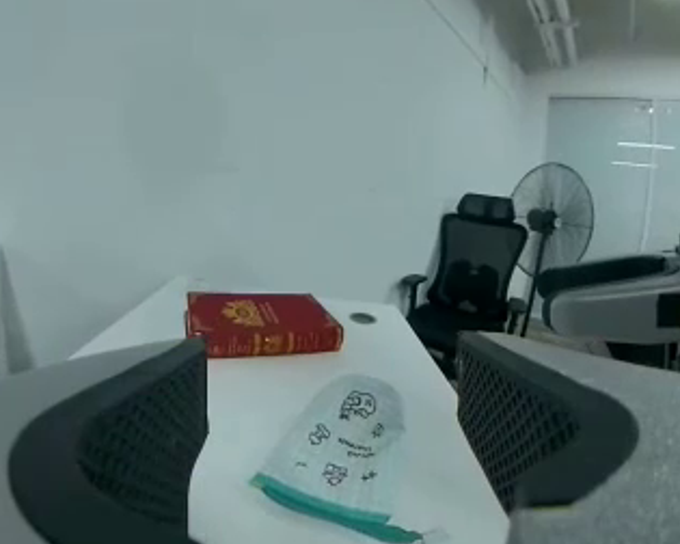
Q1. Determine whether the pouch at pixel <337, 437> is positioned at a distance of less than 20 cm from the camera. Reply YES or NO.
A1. NO

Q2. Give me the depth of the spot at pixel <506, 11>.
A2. 226.1 cm

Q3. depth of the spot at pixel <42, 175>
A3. 57.3 cm

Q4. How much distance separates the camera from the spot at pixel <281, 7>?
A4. 82.2 cm

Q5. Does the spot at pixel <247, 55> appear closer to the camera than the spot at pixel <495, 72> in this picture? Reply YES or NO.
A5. YES

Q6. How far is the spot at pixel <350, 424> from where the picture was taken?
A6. 39.4 cm

